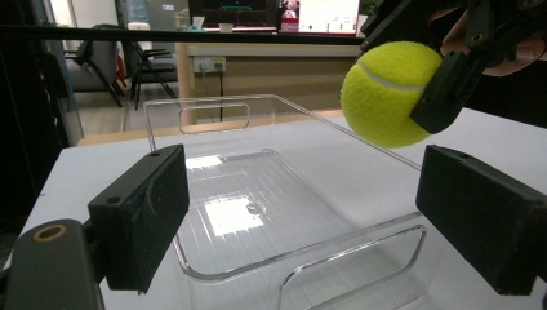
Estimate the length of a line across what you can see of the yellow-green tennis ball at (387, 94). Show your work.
True size ≈ 6.1 cm
Endpoints: (379, 145), (396, 42)
Size in pixels = √((396 - 379)² + (145 - 42)²) = 104 px
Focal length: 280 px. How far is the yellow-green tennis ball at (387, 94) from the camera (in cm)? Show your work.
Depth = focal length × true size / size in pixels = 280 × 6.1 / 104 = 16.4 cm
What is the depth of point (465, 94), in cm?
14.0
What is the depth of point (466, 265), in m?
0.212
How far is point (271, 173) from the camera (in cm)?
33.3
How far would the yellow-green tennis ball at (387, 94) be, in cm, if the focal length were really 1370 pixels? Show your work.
Depth = focal length × true size / size in pixels = 1370 × 6.1 / 104 = 80.4 cm
